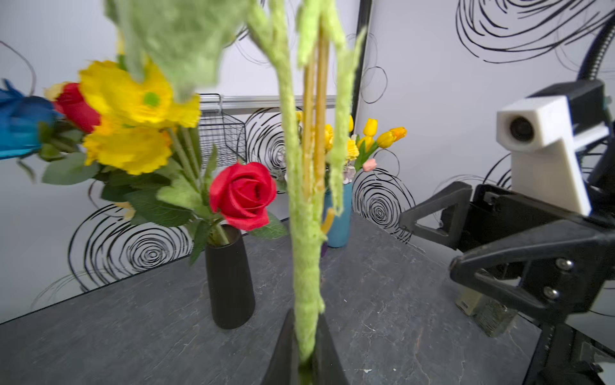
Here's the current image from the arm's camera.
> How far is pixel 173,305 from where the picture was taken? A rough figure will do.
0.52 meters, roughly.
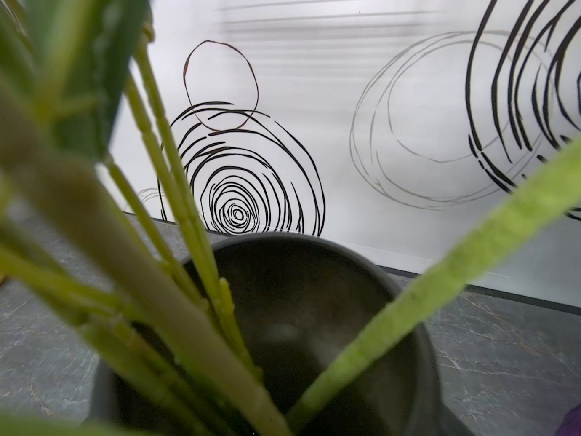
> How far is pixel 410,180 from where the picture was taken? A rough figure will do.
0.39 meters, roughly.
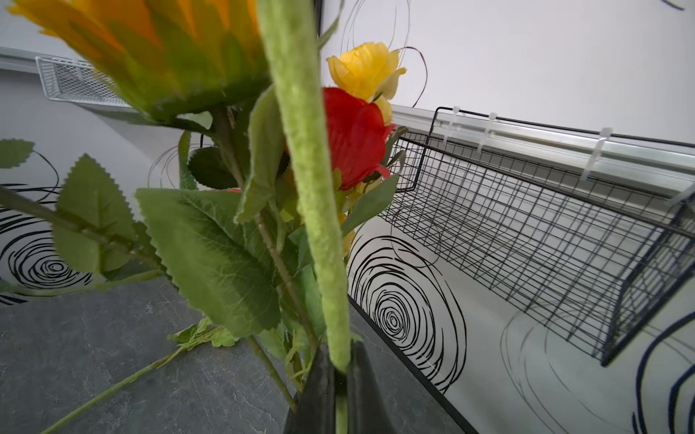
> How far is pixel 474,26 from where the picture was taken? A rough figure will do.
0.35 meters, roughly.
